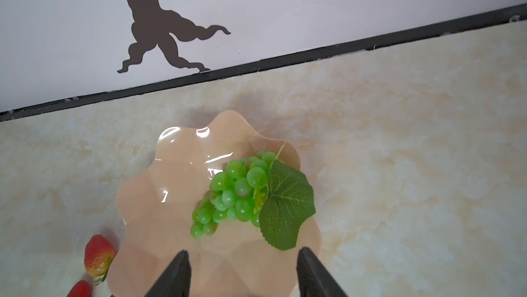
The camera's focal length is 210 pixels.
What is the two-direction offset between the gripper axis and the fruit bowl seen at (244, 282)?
Left by 0.2cm, down by 16.4cm
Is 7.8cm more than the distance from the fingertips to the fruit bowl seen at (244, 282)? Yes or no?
No
